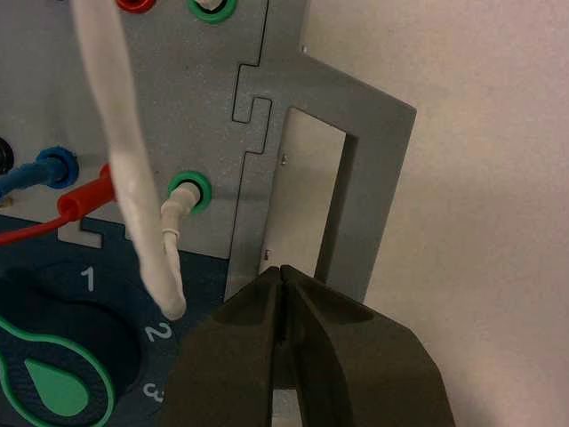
1. depth of pixel (314, 409)
Roughly is fine. Don't use digits.
Ten centimetres
2. depth of pixel (494, 36)
Roughly is fine. Don't use digits.
Nineteen centimetres
3. depth of pixel (65, 406)
Roughly is fine. Don't use digits.
Twelve centimetres
4. depth of pixel (556, 128)
Roughly is fine. Don't use digits.
Twenty centimetres
